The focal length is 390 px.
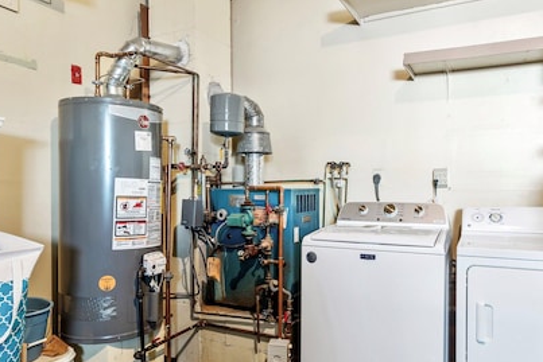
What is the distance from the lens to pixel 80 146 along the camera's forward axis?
2043 mm

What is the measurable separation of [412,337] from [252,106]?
1.81 m

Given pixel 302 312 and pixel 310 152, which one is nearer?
pixel 302 312

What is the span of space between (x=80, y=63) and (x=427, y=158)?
2289 millimetres

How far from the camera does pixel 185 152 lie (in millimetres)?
2754

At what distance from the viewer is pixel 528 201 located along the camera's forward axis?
2149 millimetres

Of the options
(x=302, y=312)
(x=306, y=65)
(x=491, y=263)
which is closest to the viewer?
(x=491, y=263)

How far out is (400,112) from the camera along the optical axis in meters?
2.55

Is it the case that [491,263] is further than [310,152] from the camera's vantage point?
No

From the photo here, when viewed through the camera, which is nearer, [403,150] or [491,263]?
[491,263]

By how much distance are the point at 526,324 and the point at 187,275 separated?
2015mm

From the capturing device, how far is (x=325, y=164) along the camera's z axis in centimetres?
281

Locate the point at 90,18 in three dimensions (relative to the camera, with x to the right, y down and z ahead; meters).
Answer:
(-1.15, -1.04, 2.67)

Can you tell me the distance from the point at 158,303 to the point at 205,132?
3.98 ft

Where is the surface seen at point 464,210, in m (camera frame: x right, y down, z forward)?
(1.13, 0.18, 2.17)

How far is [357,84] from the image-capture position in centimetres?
271

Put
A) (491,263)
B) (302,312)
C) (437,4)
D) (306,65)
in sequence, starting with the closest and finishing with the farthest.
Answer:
(491,263) < (302,312) < (437,4) < (306,65)

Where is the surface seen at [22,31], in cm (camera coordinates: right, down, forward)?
(-136, -82, 232)

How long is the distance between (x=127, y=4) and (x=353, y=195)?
2095 millimetres

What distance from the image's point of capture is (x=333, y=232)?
2.10m

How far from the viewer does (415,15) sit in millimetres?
2514

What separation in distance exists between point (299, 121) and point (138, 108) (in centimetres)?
122

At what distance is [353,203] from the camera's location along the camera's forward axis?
2.45m
